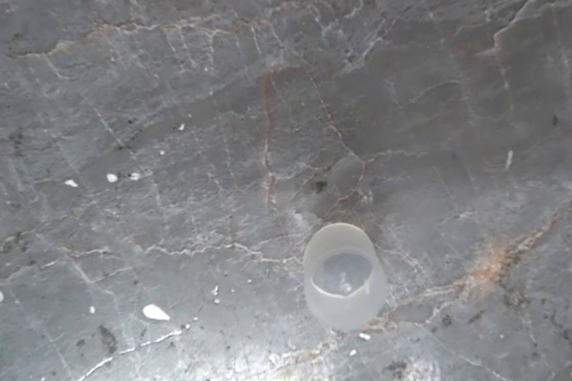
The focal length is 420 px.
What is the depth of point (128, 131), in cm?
14.0
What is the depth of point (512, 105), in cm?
14.6
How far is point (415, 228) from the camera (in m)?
0.150
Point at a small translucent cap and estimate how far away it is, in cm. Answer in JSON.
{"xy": [344, 273], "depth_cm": 15.1}
